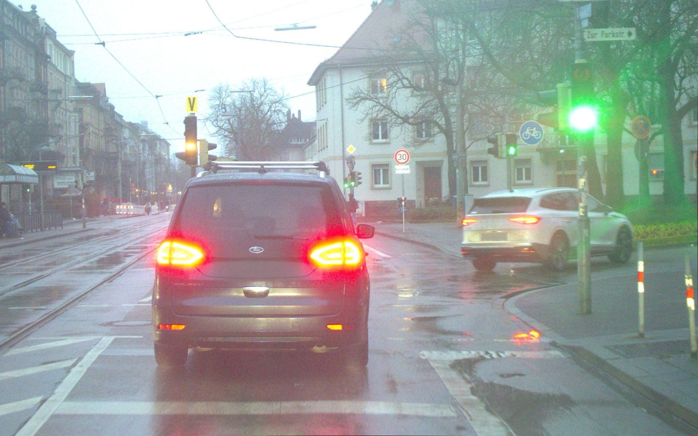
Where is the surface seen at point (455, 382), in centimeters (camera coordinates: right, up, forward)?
(91, -140, 1037)

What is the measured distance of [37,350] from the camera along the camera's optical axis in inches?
480

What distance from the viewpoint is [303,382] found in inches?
389

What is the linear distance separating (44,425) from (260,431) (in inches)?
74.3

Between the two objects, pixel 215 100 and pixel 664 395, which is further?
pixel 215 100

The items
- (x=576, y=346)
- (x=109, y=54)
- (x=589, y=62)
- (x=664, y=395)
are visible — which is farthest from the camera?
(x=589, y=62)

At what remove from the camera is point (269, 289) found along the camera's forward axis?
31.6 feet

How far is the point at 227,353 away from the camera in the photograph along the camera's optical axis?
378 inches

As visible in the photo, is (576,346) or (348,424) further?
(576,346)

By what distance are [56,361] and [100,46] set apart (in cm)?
1717

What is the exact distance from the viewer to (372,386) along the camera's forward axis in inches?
384

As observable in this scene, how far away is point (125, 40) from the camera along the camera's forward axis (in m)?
27.5

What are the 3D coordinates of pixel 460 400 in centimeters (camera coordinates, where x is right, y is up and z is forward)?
(87, -142, 950)

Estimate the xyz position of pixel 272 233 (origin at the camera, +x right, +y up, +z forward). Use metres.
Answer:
(-0.58, -0.15, 9.72)

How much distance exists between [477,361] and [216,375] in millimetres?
2983

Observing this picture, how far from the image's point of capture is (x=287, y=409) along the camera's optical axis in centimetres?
925

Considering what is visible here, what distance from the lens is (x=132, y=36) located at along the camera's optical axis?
27.5 m

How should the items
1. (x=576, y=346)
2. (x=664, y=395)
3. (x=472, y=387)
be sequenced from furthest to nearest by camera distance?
1. (x=576, y=346)
2. (x=472, y=387)
3. (x=664, y=395)

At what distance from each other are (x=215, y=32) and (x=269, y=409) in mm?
19602

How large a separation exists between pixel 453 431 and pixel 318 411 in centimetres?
129

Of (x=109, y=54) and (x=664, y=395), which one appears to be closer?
(x=664, y=395)

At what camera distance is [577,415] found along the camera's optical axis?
8852 mm

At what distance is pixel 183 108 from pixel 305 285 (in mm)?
18823
